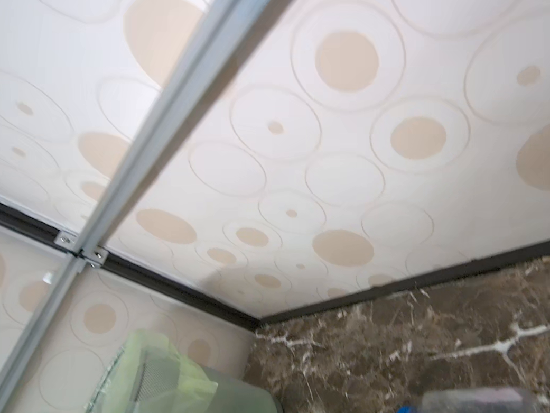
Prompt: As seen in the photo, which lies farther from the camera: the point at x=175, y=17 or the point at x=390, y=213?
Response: the point at x=390, y=213

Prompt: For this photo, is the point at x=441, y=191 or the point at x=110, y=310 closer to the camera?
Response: the point at x=441, y=191

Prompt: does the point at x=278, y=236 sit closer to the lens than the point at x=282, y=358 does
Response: yes

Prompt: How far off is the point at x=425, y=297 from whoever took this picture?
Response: 50.4 cm

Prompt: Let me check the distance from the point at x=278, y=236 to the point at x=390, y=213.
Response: 19.8 cm

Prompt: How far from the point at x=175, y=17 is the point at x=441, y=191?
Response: 33.1 cm

